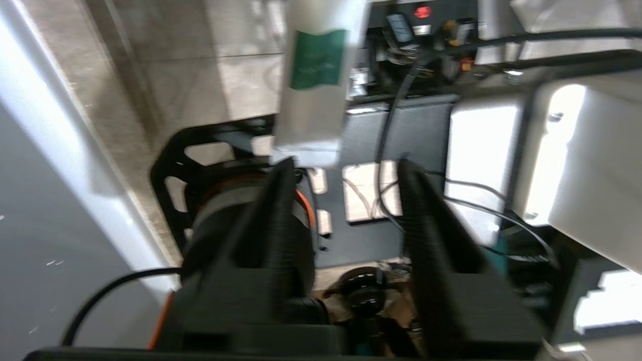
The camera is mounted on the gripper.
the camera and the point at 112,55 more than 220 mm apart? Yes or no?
Yes
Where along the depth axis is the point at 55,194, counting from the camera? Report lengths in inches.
20.4 in
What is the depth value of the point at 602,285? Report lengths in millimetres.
309 mm
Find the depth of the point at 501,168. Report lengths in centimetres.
26.5 cm
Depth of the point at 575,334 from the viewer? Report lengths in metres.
0.336 m
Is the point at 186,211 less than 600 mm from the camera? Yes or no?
Yes
